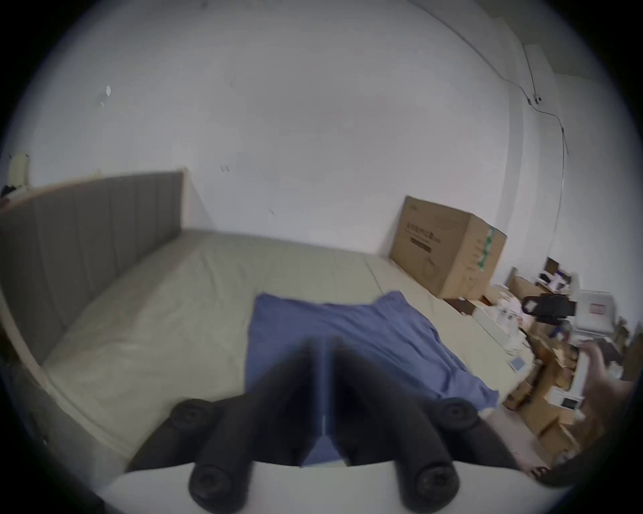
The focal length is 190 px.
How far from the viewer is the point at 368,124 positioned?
104.5 centimetres

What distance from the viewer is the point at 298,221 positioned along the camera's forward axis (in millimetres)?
1212

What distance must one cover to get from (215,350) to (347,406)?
17.46 inches

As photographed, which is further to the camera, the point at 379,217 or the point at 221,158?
the point at 379,217

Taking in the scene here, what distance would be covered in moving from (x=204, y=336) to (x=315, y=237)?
3.182 ft

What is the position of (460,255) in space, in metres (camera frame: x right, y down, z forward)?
(0.730, -0.011, 0.835)

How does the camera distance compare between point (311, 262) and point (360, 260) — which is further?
point (360, 260)

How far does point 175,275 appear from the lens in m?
0.607

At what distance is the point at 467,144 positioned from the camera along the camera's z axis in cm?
120.5

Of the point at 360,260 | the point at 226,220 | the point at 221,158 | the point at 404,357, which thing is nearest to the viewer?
the point at 404,357

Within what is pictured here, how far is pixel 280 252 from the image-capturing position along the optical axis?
1.099 m

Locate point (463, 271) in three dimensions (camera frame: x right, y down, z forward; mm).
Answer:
(799, 75, 881)

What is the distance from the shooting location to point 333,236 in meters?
1.299

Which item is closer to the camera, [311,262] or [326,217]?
[311,262]

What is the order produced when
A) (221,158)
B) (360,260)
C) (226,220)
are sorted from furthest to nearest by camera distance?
(360,260)
(226,220)
(221,158)

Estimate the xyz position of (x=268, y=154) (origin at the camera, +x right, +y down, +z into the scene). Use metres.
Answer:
(-0.322, -0.622, 1.009)

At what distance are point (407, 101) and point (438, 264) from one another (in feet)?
3.928

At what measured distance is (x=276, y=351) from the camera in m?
0.437

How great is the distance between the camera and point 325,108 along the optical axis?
0.957m

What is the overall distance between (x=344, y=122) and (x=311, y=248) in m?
0.873

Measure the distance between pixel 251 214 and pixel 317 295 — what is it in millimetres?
712

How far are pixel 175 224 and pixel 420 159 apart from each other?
5.674ft

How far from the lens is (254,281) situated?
728 millimetres
